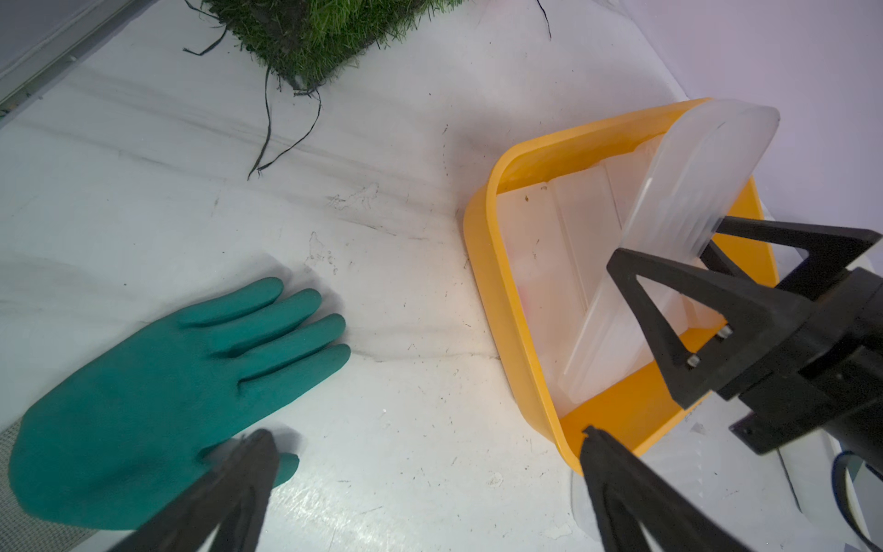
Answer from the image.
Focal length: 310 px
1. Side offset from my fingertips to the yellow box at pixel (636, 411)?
right 0.181 m
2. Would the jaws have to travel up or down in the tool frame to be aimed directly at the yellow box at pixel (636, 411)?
down
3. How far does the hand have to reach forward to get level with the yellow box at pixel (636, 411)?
0.132 m
